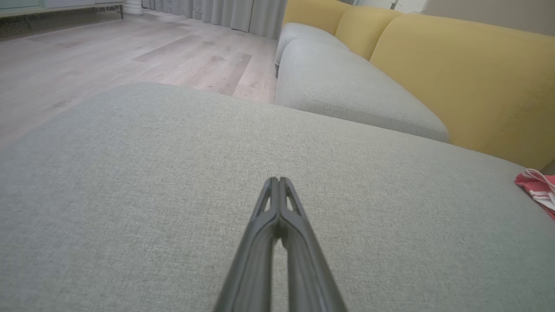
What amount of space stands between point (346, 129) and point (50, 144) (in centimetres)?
42.5

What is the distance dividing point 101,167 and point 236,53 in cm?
225.0

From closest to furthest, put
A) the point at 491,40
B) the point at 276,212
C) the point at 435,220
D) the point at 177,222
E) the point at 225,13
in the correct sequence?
the point at 276,212 → the point at 177,222 → the point at 435,220 → the point at 491,40 → the point at 225,13

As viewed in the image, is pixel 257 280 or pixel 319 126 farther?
pixel 319 126

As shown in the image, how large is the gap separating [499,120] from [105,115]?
964mm

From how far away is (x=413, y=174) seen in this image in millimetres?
308

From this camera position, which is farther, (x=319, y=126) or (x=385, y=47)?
(x=385, y=47)

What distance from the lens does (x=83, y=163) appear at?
8.22 inches

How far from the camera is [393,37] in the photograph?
125.8 cm

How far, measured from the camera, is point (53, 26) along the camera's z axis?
5.366 ft

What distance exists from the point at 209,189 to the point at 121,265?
92 millimetres

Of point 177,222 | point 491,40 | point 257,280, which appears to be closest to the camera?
point 257,280

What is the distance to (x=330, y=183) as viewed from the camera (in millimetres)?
254

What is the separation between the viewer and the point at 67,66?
1.140 metres

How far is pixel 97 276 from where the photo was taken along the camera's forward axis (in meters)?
0.140

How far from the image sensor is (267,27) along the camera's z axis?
3.286m

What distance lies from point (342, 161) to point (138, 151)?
0.834ft

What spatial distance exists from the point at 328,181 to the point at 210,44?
7.928 feet

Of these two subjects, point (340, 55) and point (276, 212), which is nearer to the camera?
point (276, 212)

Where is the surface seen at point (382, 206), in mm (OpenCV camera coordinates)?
(122, 47, 243)

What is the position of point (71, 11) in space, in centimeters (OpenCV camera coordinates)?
(-220.6, -165.7, 209.3)

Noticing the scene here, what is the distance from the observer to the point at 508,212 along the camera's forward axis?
11.48 inches

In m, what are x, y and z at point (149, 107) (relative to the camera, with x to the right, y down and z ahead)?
(-0.194, -0.088, 0.317)
